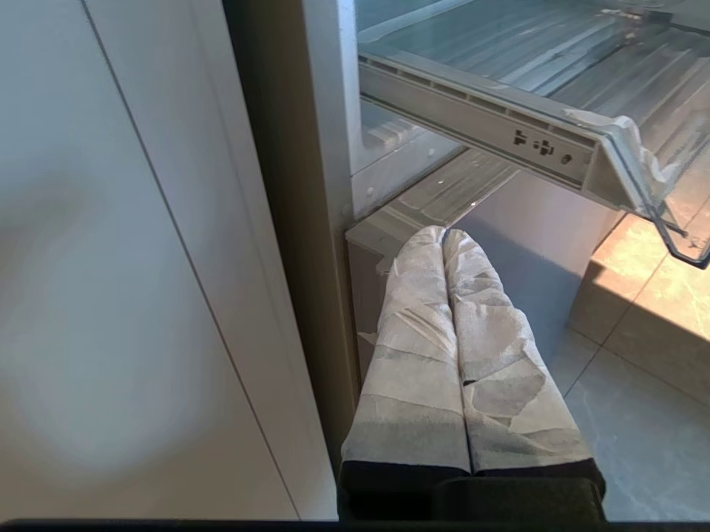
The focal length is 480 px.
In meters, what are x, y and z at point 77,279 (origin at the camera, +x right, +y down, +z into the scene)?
(-0.153, 0.007, 0.283)

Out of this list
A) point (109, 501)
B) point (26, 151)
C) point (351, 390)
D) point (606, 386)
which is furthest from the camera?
point (606, 386)

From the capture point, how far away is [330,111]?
0.33 metres

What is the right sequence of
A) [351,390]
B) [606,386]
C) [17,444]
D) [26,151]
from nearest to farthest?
1. [26,151]
2. [17,444]
3. [351,390]
4. [606,386]

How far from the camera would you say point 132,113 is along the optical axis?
25.9 centimetres

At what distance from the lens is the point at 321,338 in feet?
1.68

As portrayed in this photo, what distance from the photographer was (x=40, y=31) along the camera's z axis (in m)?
0.22

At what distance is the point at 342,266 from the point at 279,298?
0.196 ft

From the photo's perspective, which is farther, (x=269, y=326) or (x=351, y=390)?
(x=351, y=390)

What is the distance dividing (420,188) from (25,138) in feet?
0.95

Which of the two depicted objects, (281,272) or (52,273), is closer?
(52,273)

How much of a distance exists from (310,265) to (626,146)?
269mm

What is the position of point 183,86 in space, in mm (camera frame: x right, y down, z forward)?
(-92, -96, 271)

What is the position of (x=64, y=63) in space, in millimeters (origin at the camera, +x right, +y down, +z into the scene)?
(-128, -90, 228)

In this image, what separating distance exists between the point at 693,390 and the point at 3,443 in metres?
1.34

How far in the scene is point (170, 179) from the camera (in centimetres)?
29.3

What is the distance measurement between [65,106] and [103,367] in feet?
0.55

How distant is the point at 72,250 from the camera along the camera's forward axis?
0.894 feet

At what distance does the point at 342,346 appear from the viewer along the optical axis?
0.49 meters

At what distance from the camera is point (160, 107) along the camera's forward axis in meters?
0.27

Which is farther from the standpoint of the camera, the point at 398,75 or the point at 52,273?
the point at 398,75

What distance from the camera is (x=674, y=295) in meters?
1.34

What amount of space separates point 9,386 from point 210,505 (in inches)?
11.01
